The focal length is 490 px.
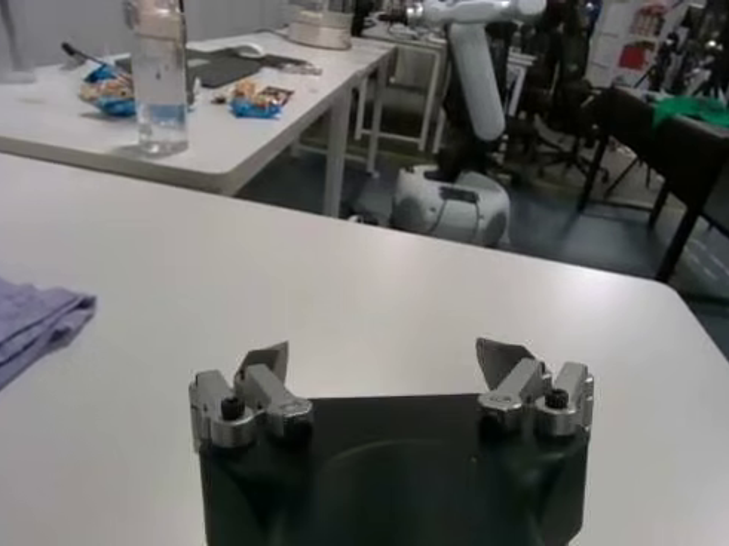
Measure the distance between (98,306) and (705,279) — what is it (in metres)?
2.755

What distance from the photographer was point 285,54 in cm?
179.1

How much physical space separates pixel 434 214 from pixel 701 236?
188.9 cm

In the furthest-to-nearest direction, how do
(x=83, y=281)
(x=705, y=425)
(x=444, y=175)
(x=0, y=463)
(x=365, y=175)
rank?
(x=365, y=175), (x=444, y=175), (x=83, y=281), (x=705, y=425), (x=0, y=463)

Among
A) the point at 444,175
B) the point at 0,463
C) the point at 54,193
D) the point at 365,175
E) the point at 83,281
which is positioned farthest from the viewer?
the point at 365,175

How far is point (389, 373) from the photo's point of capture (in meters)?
0.389

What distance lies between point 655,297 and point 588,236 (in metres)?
2.380

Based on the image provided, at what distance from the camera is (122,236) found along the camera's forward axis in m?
0.519

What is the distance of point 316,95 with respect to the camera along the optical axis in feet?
4.104

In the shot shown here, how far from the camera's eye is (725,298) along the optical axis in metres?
2.088

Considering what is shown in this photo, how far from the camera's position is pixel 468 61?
6.545 feet

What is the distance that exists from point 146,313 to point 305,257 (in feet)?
0.555

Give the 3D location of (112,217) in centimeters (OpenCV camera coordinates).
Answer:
(-27.3, -6.0, 55.1)

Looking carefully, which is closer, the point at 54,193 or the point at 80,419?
the point at 80,419

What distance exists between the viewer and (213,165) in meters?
0.718

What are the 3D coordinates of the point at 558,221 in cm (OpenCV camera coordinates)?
(115.0, -30.2, 283.9)

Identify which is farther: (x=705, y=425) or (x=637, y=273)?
(x=637, y=273)

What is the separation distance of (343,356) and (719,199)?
241.3 cm

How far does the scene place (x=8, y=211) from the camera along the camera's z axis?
537mm

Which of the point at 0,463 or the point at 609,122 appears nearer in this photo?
the point at 0,463

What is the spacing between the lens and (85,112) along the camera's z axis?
86.8cm

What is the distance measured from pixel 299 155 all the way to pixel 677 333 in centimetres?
294.2

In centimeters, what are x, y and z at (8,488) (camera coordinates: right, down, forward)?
(-19.2, 11.7, 27.6)
